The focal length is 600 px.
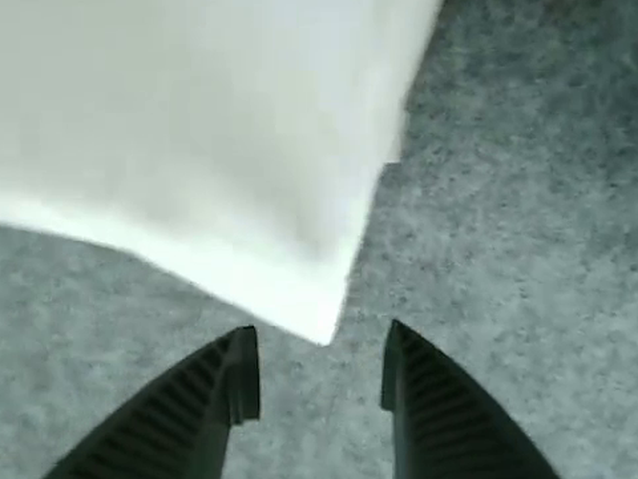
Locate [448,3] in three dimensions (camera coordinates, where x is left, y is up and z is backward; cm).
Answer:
(-3.3, 6.1, -15.7)

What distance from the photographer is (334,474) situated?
21.6 centimetres

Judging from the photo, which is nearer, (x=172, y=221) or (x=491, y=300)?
(x=172, y=221)

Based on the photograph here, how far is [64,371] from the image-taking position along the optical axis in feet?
0.61

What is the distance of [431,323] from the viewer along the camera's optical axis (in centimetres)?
19.5

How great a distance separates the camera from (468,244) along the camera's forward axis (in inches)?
7.29

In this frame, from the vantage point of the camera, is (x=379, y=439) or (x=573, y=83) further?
(x=379, y=439)

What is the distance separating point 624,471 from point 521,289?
3.54 inches

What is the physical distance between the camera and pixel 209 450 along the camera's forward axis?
100 mm

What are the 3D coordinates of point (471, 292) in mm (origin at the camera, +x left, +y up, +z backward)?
(-48, -17, -192)

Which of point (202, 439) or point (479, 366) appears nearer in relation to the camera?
point (202, 439)

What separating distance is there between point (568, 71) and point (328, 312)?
0.318 ft

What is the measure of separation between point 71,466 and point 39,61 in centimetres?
10.6

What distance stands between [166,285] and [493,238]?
0.328ft

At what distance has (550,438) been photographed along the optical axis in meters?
0.22

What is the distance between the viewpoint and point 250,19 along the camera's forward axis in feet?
0.50

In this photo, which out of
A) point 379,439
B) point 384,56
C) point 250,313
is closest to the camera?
point 384,56

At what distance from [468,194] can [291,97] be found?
0.06 m

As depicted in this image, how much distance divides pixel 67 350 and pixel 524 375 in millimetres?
149

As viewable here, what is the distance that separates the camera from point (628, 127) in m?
0.17

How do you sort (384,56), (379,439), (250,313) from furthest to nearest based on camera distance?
(379,439) → (250,313) → (384,56)

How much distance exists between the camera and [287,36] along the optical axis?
0.508 ft

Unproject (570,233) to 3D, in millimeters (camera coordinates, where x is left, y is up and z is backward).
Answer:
(-77, 2, -187)
